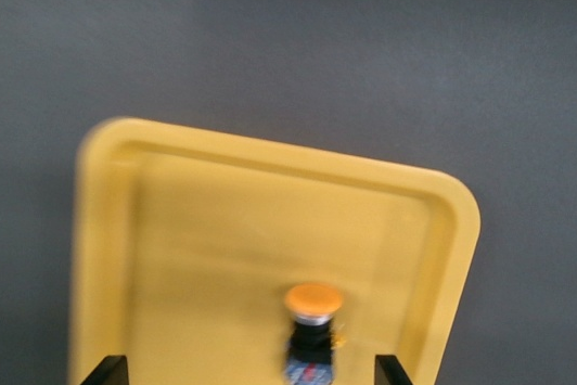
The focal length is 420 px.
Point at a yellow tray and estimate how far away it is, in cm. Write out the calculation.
Location: (199, 225)
Edges: (74, 297), (455, 312)
Size in the image = sqrt((455 - 74)^2 + (312 - 297)^2) = 381 px
Actual size: about 27.1 cm
Depth = focal length * actual size / size in the image = 420 * 27.1 / 381 = 29.9 cm
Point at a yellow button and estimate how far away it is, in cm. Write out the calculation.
Location: (307, 298)
Edges: (284, 299), (342, 299)
Size in the image = 342 - 284 = 58 px
Actual size: about 4.2 cm
Depth = focal length * actual size / size in the image = 420 * 4.2 / 58 = 30.4 cm
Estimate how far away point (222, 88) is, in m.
0.293
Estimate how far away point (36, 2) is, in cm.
29.3
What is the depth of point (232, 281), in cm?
32.5
